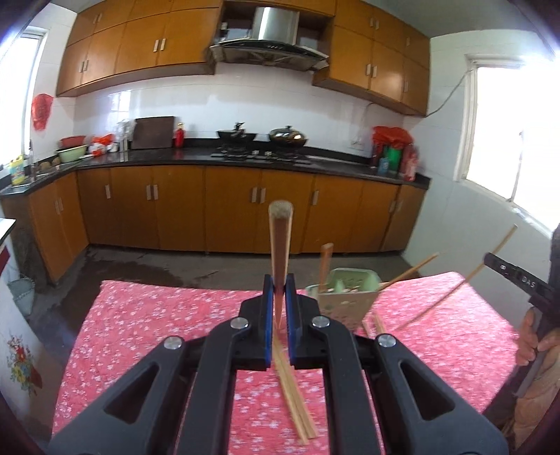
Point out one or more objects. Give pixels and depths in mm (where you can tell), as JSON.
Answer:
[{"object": "pale green utensil holder", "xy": [345, 298], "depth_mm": 329}, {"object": "wooden chopstick", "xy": [279, 242]}, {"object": "pink floral cloth", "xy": [158, 326], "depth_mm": 348}]

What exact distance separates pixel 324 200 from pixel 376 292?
1.25 metres

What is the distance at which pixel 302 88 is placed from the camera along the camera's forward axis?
63.71 inches

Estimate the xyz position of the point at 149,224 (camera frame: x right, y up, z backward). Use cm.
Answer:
(-94.9, 3.3, -138.4)

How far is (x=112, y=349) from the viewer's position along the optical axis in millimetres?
262

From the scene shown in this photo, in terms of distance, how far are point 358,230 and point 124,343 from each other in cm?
173.0

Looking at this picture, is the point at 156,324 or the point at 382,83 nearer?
the point at 156,324

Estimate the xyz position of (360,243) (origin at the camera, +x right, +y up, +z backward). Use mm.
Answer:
(710, -126, -1781)

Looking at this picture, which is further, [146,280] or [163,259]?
[163,259]

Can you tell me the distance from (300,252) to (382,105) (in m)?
1.69

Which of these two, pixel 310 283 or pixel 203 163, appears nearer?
pixel 203 163

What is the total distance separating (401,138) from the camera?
1705 millimetres

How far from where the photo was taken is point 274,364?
32.7 centimetres

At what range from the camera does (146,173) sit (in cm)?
121.5

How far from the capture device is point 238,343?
6.5cm

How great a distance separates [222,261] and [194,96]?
4.689ft

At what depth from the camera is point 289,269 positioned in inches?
63.13

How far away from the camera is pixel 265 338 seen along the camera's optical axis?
0.218ft
